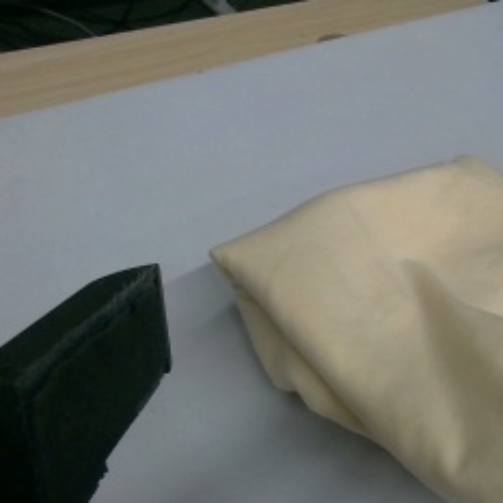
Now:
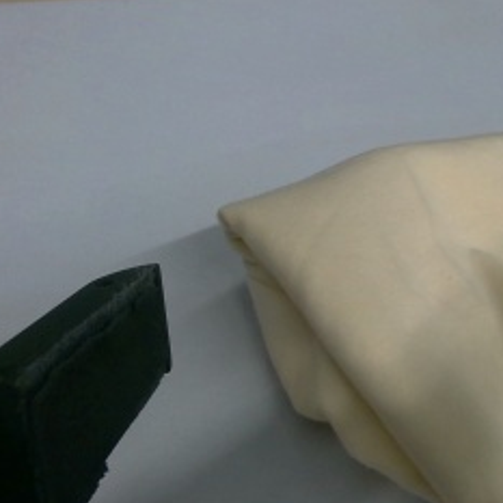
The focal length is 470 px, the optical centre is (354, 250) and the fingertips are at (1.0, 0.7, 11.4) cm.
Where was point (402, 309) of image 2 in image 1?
[342, 308]
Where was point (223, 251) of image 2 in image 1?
[217, 280]
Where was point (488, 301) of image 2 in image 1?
[413, 297]
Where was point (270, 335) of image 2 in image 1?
[255, 336]
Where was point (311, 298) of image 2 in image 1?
[274, 306]
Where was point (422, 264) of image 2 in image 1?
[358, 275]
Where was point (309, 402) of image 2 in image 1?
[283, 379]
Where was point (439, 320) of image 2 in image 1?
[370, 314]
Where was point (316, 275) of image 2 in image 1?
[276, 290]
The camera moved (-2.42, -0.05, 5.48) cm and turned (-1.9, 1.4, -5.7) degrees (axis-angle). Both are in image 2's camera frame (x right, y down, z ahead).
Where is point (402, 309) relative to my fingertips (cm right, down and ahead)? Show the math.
Match in image 1: (342, 308)
Lens distortion: small
Without the rotation = (342, 308) rotated by (1.9, -1.4, 5.7) degrees = (326, 290)
Parallax in x = 326 - 402 = -76 px
Pixels from centre = 326 - 354 = -28 px
Depth = (focal length * move right - pixels from centre * move ahead) / parallax = (470 * (-2.42) - (-28) * 5.48) / (-76) = (-1137.4 - (-153.44)) / (-76) = -983.96 / (-76) = 12.9 cm
Right of the camera = (x - centre x) * depth / focal length = (402 - 354) * 12.9 / 470 = 1.3 cm
Down from the camera = (y - centre y) * depth / focal length = (309 - 250) * 12.9 / 470 = 1.6 cm
From the fingertips = (right, down, depth) - fingertips = (1.3, 1.6, 12.9) - (1.0, 0.7, 11.4) = (0.3, 0.9, 1.5) cm
Would closing now pinch that exact spot? maybe
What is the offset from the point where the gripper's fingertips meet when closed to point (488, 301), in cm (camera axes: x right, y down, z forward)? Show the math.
Match in image 1: (413, 297)
Lens distortion: small
Without the rotation = (413, 297) rotated by (1.9, -1.4, 5.7) degrees = (397, 286)
Parallax in x = 397 - 488 = -91 px
Pixels from centre = 397 - 354 = 43 px
Depth = (focal length * move right - pixels from centre * move ahead) / parallax = (470 * (-2.42) - 43 * 5.48) / (-91) = (-1137.4 - 235.64) / (-91) = -1373.04 / (-91) = 15.1 cm
Right of the camera = (x - centre x) * depth / focal length = (488 - 354) * 15.1 / 470 = 4.3 cm
Down from the camera = (y - centre y) * depth / focal length = (301 - 250) * 15.1 / 470 = 1.6 cm
From the fingertips = (right, down, depth) - fingertips = (4.3, 1.6, 15.1) - (1.0, 0.7, 11.4) = (3.3, 0.9, 3.7) cm
Would closing now pinch that exact spot? no
